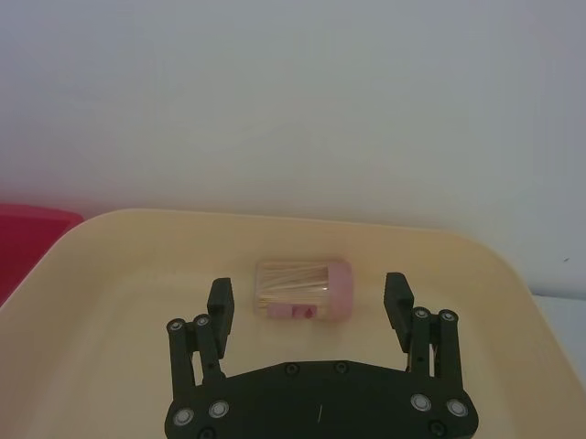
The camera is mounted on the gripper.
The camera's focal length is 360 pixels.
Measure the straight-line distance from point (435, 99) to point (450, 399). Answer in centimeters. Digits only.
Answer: 21.2
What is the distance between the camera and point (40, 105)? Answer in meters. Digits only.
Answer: 0.284
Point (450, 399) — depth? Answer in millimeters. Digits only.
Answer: 99
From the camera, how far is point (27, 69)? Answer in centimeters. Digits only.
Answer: 26.6
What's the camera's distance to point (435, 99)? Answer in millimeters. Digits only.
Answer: 252
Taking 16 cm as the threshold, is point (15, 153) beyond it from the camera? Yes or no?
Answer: Yes
